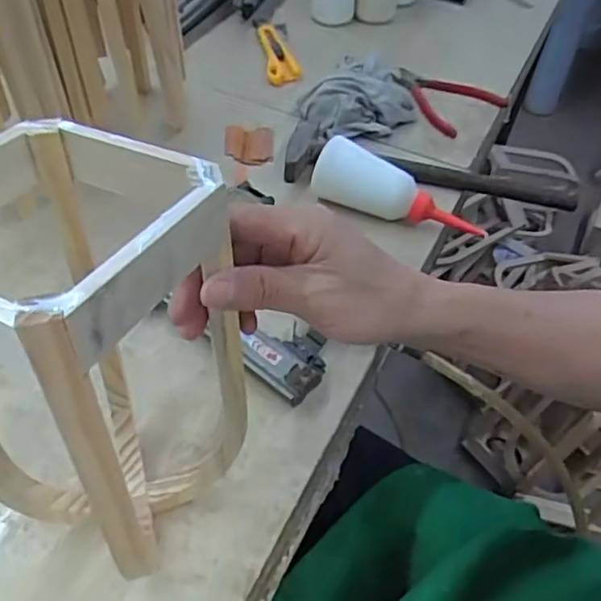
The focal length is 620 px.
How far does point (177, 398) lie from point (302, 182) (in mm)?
284

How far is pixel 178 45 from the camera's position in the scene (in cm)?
68.6

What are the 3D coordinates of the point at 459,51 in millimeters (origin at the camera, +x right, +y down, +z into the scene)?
(262, -411, 1014)

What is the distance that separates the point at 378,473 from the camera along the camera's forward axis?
59.0 cm

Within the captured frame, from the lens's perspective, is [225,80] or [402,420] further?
[402,420]

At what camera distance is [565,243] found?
5.010ft

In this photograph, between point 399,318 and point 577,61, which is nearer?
point 399,318

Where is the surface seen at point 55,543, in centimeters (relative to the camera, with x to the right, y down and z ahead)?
(-16.2, 16.1, 40.8)

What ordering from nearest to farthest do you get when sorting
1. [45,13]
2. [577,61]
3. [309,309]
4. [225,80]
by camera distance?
[309,309] < [45,13] < [225,80] < [577,61]

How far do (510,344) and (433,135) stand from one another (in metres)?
0.43

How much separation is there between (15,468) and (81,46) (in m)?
0.44

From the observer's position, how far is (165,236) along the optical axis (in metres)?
0.24

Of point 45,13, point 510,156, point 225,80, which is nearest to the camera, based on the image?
point 45,13

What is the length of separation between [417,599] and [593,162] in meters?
2.07

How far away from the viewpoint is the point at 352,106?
699 mm

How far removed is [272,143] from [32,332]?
1.751 feet

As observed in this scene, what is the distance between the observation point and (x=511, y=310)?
355mm

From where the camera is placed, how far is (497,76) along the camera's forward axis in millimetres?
1123

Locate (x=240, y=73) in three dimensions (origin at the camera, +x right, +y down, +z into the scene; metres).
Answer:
(-0.076, -0.287, 0.778)

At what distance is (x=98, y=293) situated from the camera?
0.723 ft

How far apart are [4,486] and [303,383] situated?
212mm

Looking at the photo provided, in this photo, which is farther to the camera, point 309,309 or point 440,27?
point 440,27

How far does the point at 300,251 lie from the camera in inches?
11.85
